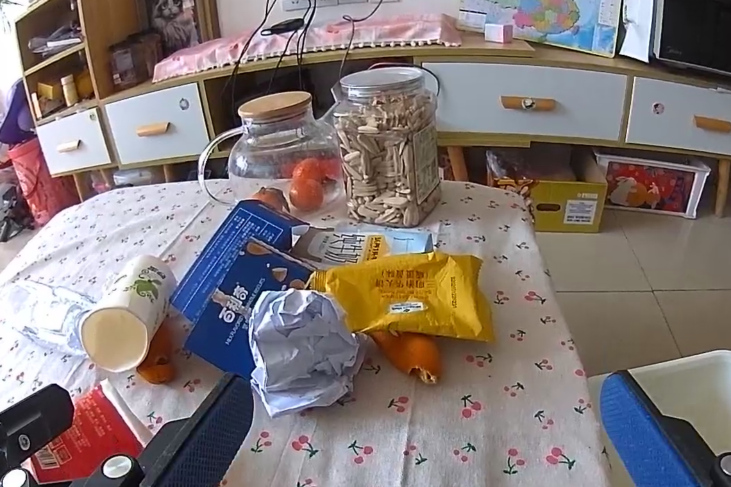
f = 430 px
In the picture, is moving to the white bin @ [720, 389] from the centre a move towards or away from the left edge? away from
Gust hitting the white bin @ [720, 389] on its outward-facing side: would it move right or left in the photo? left
